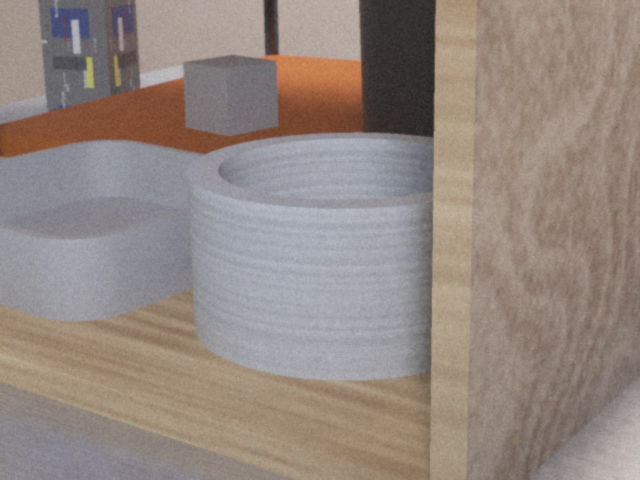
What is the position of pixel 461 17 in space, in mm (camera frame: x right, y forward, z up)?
(27, 234, 43)

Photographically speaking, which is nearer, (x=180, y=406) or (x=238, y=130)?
(x=180, y=406)

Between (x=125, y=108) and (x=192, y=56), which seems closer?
(x=125, y=108)

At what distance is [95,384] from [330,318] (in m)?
0.066

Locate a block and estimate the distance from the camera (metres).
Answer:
[230,94], 0.600 metres

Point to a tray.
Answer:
(90, 206)

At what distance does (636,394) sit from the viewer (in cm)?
33.5

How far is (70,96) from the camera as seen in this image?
74.7 cm

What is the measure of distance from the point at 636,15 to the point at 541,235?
0.067 m

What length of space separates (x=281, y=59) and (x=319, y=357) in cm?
54.8

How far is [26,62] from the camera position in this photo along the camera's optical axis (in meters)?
4.630

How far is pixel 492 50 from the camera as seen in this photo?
9.44 inches

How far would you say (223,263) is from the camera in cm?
33.1

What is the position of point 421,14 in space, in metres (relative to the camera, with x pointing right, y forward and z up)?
(0.043, 0.510, 0.095)

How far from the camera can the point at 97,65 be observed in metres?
0.735

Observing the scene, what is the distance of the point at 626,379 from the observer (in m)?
0.338

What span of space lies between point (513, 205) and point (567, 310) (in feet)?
0.152

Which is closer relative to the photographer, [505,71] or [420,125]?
[505,71]

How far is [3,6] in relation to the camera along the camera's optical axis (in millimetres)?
4612
